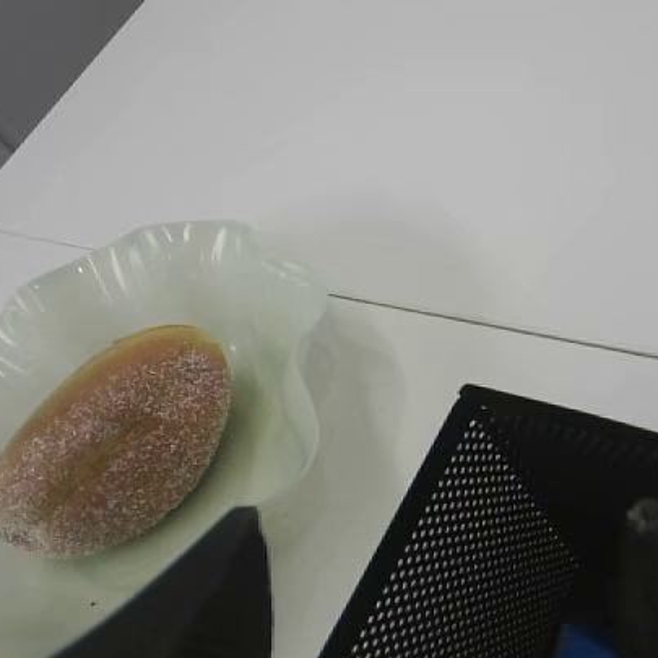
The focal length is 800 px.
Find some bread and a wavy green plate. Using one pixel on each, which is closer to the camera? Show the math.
Bread: pixel (111, 441), depth ≈ 30.2 cm
Wavy green plate: pixel (273, 311), depth ≈ 34.4 cm
Compare the depths: 30.2 < 34.4
Closer: bread
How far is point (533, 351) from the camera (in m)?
0.317
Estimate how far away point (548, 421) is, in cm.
17.1
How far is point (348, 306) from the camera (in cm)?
37.7
